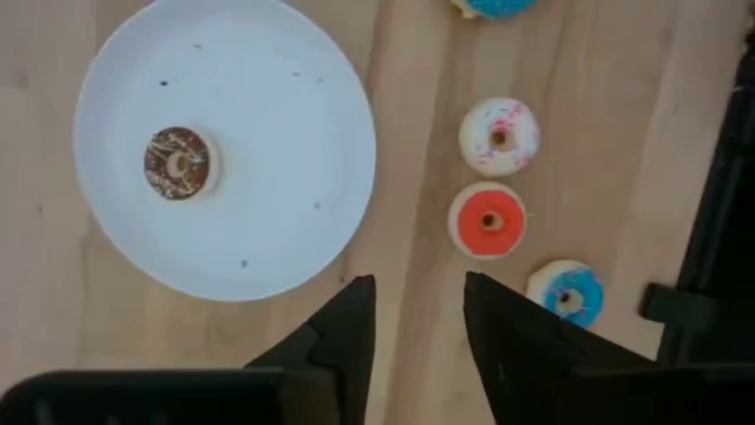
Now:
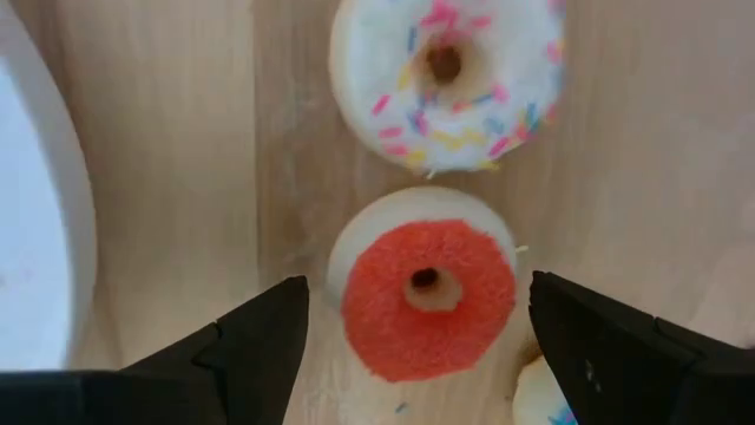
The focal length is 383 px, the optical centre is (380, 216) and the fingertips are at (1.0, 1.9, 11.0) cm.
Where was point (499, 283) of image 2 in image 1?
[518, 218]
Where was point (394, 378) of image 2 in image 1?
[475, 252]
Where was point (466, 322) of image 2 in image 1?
[504, 234]
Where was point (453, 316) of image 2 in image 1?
[499, 232]
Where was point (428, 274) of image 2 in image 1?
[489, 217]
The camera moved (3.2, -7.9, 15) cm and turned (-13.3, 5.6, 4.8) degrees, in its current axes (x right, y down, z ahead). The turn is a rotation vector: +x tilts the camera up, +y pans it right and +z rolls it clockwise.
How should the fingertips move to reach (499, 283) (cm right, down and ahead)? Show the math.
Same point in image 1: (518, 218)
Lens distortion: small
Without the rotation = (518, 218) rotated by (13.3, -5.6, -4.8) degrees = (476, 119)
Shift in y = 119 - 283 = -164 px
Pixels from centre = 119 - 216 = -97 px
Depth = (focal length * move down - pixels from centre * move ahead) / shift = (383 * (-7.9) - (-97) * 15) / (-164) = (-3025.7 - (-1455)) / (-164) = -1570.7 / (-164) = 9.6 cm
Right of the camera = (x - centre x) * depth / focal length = (499 - 380) * 9.6 / 383 = 3.0 cm
Down from the camera = (y - centre y) * depth / focal length = (283 - 216) * 9.6 / 383 = 1.7 cm
From the fingertips = (right, down, depth) - fingertips = (3.0, 1.7, 9.6) - (1.0, 1.9, 11.0) = (2.0, -0.2, -1.4) cm
Would closing now pinch that exact spot? yes
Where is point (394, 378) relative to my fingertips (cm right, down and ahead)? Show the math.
Same point in image 1: (475, 252)
Lens distortion: small
Without the rotation = (475, 252) rotated by (13.3, -5.6, -4.8) degrees = (435, 156)
Shift in y = 156 - 378 = -222 px
Pixels from centre = 156 - 216 = -60 px
Depth = (focal length * move down - pixels from centre * move ahead) / shift = (383 * (-7.9) - (-60) * 15) / (-222) = (-3025.7 - (-900)) / (-222) = -2125.7 / (-222) = 9.6 cm
Right of the camera = (x - centre x) * depth / focal length = (394 - 380) * 9.6 / 383 = 0.4 cm
Down from the camera = (y - centre y) * depth / focal length = (378 - 216) * 9.6 / 383 = 4.1 cm
From the fingertips = (right, down, depth) - fingertips = (0.4, 4.1, 9.6) - (1.0, 1.9, 11.0) = (-0.6, 2.2, -1.4) cm
Would closing now pinch that exact spot? maybe
